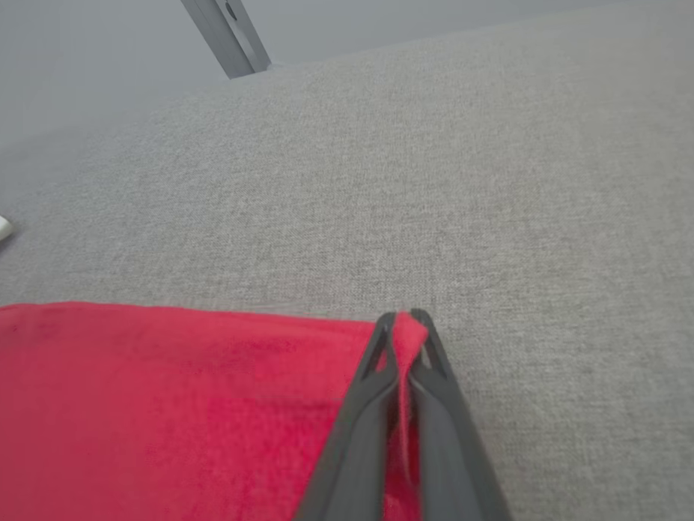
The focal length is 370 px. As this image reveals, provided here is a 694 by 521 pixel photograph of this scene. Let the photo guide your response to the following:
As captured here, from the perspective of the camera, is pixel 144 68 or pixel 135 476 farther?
pixel 144 68

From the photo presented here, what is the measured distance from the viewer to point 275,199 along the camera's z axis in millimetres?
169

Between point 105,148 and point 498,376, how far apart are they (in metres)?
0.288

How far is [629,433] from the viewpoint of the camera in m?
0.076

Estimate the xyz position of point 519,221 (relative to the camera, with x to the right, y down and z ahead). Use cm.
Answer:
(5.9, -1.4, 12.2)

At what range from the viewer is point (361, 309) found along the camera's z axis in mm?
119

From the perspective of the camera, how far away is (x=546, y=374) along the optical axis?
0.294 feet

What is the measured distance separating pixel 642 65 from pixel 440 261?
142mm

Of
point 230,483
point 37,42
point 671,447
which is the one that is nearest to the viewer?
point 671,447

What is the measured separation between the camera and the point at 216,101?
0.266 metres

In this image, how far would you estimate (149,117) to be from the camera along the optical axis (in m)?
0.287

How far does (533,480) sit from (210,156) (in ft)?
0.679

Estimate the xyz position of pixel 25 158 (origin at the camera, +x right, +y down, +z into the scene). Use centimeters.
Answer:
(-24.6, -7.8, 31.8)

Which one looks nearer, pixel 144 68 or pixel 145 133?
pixel 145 133

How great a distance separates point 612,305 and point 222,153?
7.65 inches

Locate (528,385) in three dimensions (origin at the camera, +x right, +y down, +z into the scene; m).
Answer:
(0.047, 0.033, 0.090)

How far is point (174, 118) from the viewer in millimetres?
269

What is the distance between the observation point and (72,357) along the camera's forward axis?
15.0cm

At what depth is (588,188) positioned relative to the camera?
0.399 feet

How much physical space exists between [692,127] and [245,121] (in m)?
0.216

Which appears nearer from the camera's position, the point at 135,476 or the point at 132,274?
the point at 135,476

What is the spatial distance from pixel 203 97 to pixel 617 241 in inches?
10.93

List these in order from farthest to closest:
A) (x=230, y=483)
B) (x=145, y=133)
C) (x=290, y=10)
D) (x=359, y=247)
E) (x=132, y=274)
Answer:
1. (x=290, y=10)
2. (x=145, y=133)
3. (x=132, y=274)
4. (x=359, y=247)
5. (x=230, y=483)
